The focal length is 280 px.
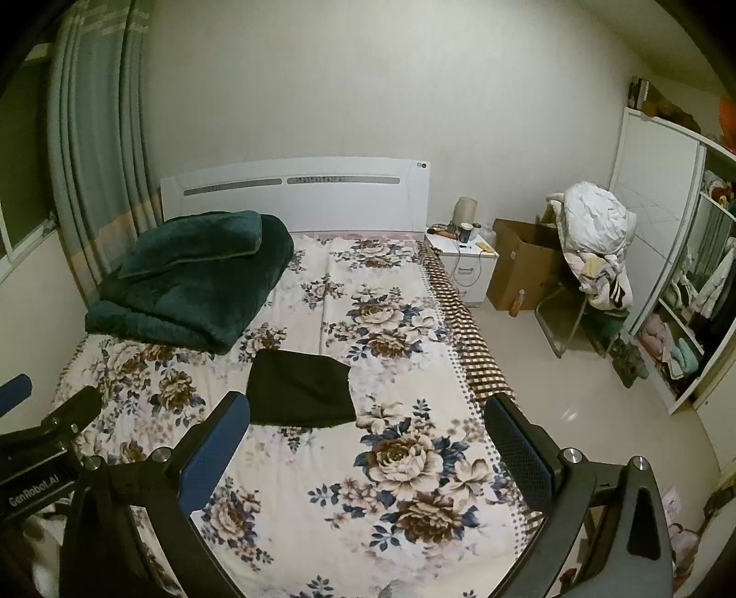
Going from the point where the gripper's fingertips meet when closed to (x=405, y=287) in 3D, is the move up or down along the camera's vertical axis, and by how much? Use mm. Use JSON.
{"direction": "up", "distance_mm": 142}

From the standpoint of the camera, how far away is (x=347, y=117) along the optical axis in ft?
4.570

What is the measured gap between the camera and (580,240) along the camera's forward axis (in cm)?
128.6

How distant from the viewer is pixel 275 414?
75.3 centimetres

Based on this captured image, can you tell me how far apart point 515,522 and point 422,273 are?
45.43 inches

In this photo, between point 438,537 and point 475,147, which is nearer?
point 438,537

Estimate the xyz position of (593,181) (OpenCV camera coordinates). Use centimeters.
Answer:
(192.3, -109.0, 162.5)

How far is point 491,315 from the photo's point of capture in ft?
6.126

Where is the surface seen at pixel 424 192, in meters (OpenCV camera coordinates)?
(0.381, -0.757, 1.690)

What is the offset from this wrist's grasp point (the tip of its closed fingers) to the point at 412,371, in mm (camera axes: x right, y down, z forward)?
(153, 163, 773)

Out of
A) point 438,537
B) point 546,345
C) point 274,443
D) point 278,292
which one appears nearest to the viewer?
point 438,537

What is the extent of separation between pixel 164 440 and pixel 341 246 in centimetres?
128.8

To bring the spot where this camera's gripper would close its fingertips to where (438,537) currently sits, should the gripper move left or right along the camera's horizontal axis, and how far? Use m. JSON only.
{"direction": "right", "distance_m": 0.173}

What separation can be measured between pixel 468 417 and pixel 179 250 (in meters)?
1.302

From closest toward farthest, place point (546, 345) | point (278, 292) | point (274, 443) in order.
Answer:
point (274, 443), point (278, 292), point (546, 345)

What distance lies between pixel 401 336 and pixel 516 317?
128.4cm

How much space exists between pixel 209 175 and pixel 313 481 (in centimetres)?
181.4

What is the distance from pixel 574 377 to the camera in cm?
145.9

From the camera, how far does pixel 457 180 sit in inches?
66.39

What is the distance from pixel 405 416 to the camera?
775 millimetres

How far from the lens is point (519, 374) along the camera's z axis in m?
1.480

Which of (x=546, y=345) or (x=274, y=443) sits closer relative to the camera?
(x=274, y=443)

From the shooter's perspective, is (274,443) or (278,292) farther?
(278,292)

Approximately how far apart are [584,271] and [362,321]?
4.302 ft

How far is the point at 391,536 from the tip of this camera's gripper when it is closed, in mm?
623

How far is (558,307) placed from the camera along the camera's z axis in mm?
1890

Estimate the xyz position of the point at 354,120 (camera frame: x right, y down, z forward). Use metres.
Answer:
(-0.063, -1.126, 1.410)
